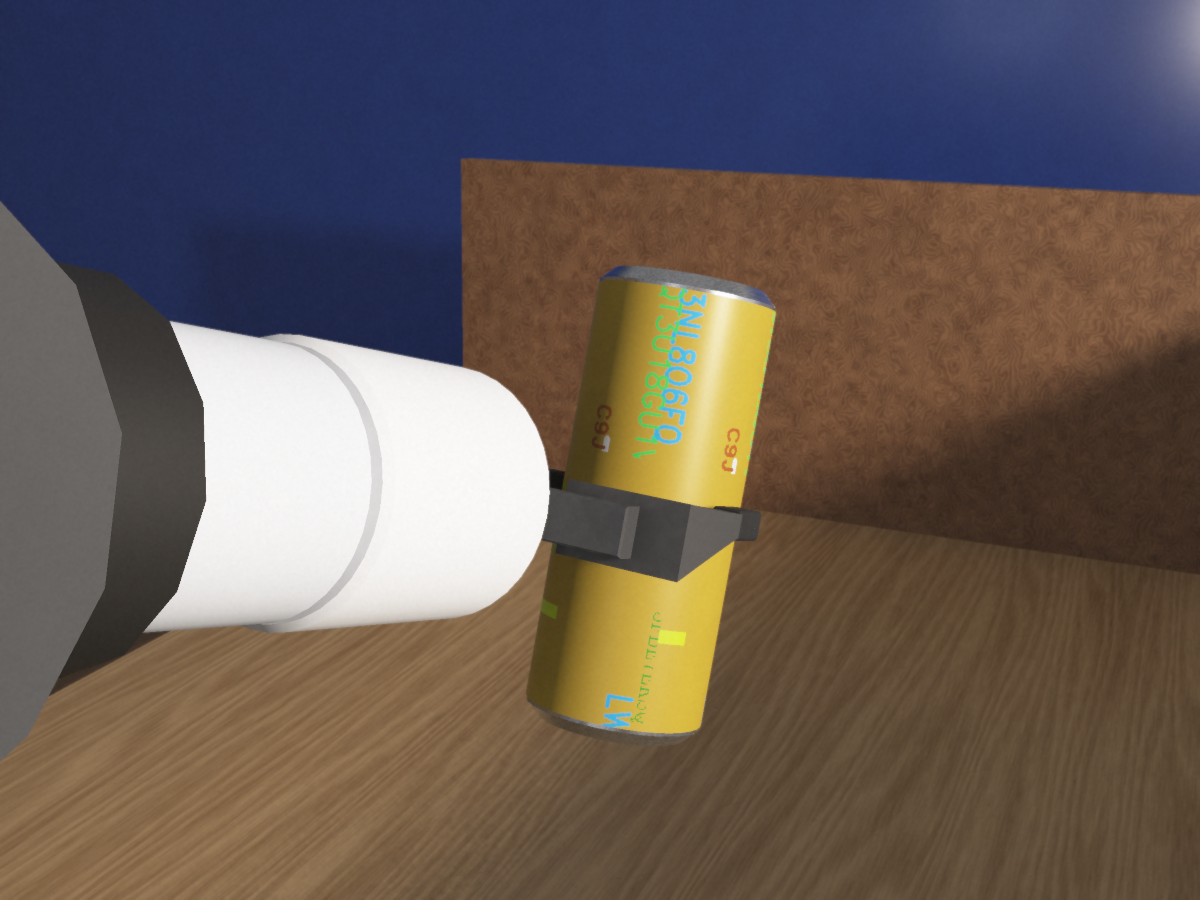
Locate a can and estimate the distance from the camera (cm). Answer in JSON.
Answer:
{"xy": [664, 443], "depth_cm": 38.6}

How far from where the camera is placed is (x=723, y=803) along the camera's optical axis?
3.190ft

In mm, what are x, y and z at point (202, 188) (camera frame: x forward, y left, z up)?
(3544, 1015, 668)

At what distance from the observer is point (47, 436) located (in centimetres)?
16.0

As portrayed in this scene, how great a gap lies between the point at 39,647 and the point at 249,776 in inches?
34.63

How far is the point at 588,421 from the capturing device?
398mm

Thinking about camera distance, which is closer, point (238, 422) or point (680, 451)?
point (238, 422)

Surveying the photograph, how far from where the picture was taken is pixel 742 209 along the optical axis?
4.998 feet

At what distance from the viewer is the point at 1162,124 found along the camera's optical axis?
2.835 meters

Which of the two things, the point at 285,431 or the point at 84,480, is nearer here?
the point at 84,480

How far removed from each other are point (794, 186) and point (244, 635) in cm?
73.8

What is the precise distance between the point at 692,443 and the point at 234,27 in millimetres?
3318

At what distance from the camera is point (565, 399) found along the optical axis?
166.8 cm

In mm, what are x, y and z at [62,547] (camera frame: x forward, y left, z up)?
(164, 63, -12)

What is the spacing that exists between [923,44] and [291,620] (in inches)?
114.66

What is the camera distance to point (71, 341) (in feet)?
0.524

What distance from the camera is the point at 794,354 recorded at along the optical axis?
1540 mm

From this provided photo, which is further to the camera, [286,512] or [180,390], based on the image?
[286,512]
